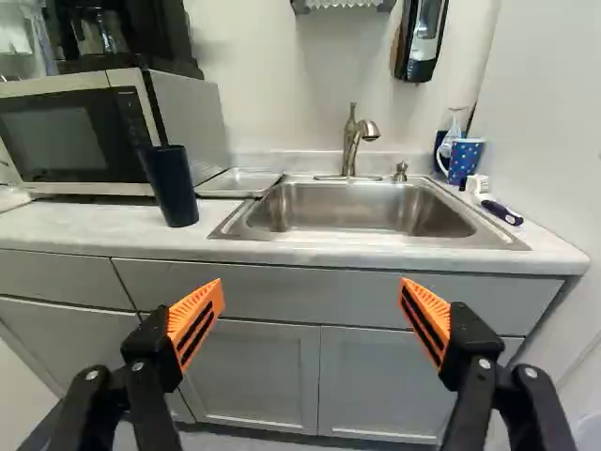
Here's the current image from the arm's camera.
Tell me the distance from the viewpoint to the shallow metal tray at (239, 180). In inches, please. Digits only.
30.2

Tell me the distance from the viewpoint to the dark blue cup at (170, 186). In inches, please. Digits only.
17.9

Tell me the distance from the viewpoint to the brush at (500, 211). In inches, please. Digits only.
20.4

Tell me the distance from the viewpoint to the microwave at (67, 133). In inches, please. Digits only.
21.2

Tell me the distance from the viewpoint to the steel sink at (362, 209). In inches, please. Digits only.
32.5

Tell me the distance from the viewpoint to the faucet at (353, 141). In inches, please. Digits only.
28.9

